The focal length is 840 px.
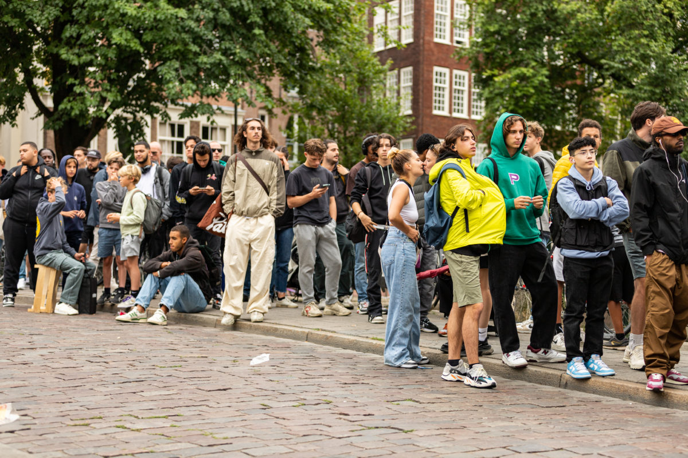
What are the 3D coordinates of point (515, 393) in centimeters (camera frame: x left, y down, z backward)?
(-137, 132, -675)

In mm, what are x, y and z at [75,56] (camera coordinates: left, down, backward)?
(6860, -4409, -21547)

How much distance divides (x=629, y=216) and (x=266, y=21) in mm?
17917

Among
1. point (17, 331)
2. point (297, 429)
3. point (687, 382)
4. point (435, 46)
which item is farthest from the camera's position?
point (435, 46)

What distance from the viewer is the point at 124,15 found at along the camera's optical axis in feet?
70.6

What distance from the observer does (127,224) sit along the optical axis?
39.0ft

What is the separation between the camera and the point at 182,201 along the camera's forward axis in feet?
40.0

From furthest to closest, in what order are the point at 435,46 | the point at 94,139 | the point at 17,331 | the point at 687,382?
1. the point at 435,46
2. the point at 94,139
3. the point at 17,331
4. the point at 687,382

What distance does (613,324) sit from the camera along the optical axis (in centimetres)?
888

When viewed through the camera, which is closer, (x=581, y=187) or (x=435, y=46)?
(x=581, y=187)

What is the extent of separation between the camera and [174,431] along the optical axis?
5016 mm

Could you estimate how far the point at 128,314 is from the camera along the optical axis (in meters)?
11.0

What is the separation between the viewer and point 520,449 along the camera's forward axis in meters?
4.79

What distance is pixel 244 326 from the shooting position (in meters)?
10.5

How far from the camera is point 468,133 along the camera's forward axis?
23.6ft

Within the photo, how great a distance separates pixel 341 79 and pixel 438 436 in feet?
91.8

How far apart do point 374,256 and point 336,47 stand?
18.1 meters

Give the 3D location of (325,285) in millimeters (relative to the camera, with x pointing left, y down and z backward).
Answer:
(263, 806, -11898)

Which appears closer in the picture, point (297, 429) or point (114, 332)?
point (297, 429)

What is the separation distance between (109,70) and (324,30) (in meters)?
7.16

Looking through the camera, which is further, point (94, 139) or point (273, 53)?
point (94, 139)

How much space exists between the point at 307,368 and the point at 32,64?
63.4 ft

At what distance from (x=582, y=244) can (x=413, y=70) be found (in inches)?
1581
